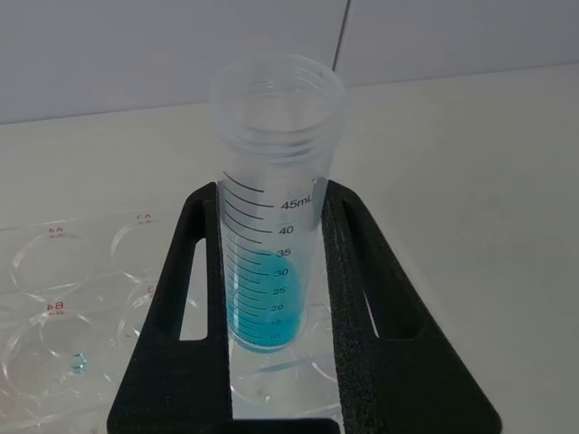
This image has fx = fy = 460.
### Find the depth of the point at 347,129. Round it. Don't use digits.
thirty-seven centimetres

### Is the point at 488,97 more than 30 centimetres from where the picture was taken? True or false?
true

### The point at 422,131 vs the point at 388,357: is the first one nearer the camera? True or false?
false

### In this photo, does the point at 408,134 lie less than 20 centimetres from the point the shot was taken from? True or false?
false

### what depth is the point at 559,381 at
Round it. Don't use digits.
twenty-five centimetres

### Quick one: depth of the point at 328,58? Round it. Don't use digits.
thirty-seven centimetres

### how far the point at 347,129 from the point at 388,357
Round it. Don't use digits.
thirty centimetres

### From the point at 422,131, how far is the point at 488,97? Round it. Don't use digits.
nine centimetres

